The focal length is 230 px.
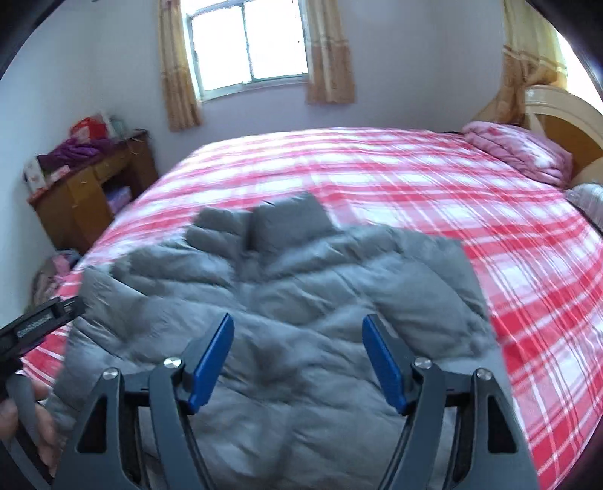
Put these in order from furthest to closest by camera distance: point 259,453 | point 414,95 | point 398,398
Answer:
1. point 414,95
2. point 259,453
3. point 398,398

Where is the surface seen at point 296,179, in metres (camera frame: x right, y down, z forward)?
(0.005, -0.174, 0.499)

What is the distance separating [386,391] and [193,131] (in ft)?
7.168

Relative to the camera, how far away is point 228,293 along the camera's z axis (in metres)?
0.239

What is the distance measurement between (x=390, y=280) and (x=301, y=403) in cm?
12.5

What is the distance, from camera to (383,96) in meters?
1.480

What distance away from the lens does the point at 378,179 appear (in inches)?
18.32

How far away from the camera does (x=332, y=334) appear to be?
168 mm

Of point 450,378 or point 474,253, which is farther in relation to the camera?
point 474,253

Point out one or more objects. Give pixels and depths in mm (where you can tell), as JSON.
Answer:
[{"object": "curtained window", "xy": [248, 45]}, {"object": "folded pink quilt", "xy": [520, 151]}, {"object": "bed", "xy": [490, 207], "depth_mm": 347}, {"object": "headboard", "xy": [565, 124]}]

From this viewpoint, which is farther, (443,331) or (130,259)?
(130,259)

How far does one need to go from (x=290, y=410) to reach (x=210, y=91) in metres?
2.195

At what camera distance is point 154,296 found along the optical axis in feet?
0.744

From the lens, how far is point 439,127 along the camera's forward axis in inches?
61.93

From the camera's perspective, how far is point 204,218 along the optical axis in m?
0.317

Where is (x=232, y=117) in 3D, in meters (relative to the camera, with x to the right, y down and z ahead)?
(-0.516, -1.179, 1.645)

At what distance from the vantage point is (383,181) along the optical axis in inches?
17.92

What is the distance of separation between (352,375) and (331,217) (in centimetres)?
26.3
